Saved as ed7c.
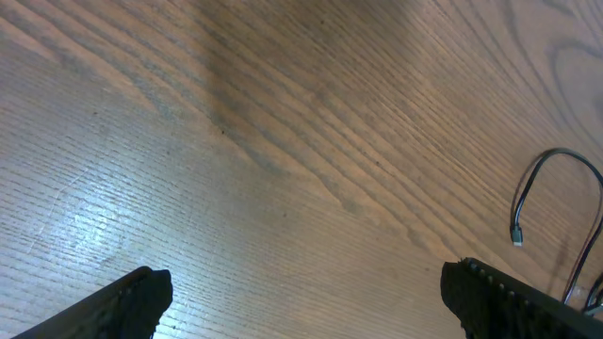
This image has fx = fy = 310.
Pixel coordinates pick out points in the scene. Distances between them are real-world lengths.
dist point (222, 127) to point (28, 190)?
~13 cm
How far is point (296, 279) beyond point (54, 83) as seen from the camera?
It's 8 cm deeper.
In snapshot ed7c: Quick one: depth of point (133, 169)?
Somewhere near 21 cm.
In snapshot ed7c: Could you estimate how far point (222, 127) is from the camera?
Around 22 cm.
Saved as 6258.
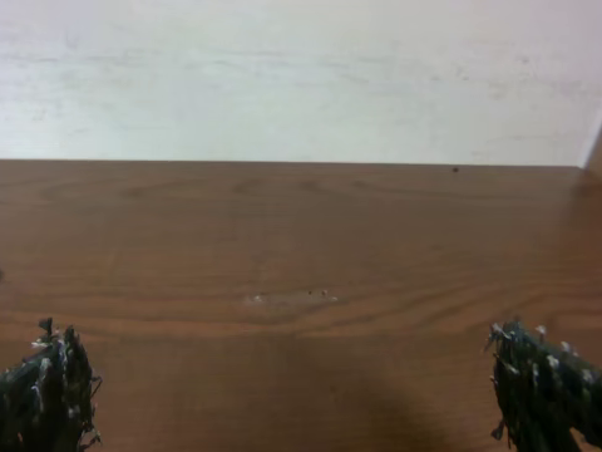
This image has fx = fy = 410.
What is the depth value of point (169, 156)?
Roughly 59 cm from the viewpoint.
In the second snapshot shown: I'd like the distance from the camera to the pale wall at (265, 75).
About 54 cm from the camera.
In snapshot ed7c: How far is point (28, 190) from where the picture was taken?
The depth is 19 cm.
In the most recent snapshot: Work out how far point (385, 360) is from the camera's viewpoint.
About 31 cm.
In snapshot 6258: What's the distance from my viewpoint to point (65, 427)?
Roughly 8 cm from the viewpoint.
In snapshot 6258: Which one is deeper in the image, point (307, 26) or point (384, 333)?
Point (307, 26).
